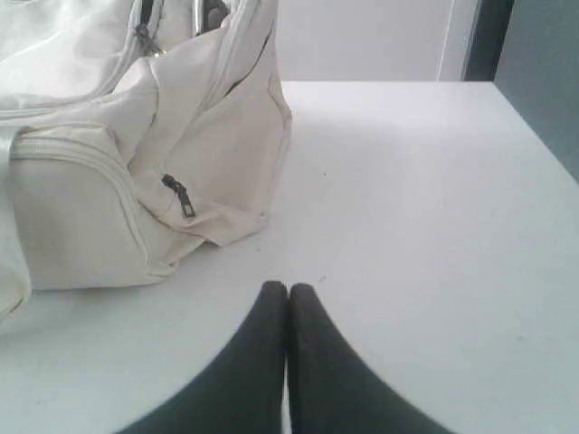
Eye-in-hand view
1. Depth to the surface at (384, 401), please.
0.067 m
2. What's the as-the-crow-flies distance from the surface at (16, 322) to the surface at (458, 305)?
0.317 m
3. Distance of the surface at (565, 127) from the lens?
0.475 m
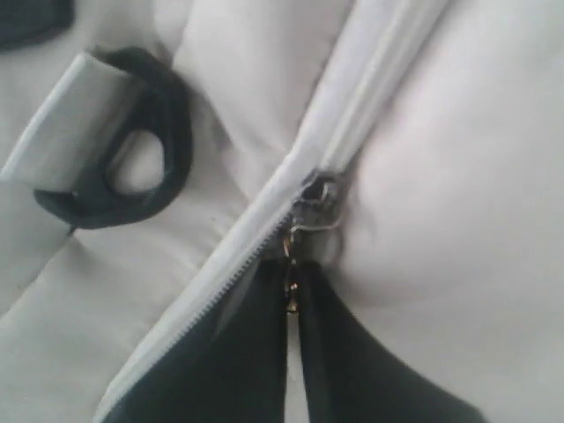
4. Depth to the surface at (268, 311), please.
0.092 m
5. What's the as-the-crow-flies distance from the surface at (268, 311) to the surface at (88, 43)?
0.076 m
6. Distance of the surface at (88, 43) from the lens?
0.106 m
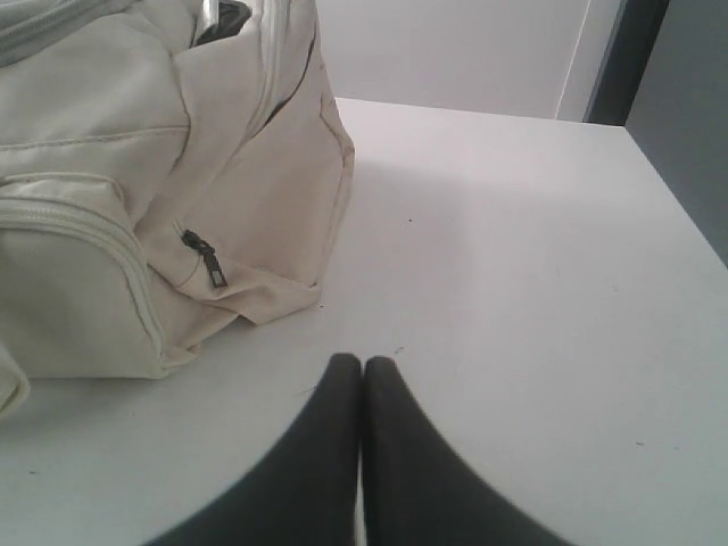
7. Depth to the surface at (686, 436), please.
0.312 m
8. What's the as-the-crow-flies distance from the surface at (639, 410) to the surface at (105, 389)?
0.305 m
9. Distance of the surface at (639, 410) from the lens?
0.325 m
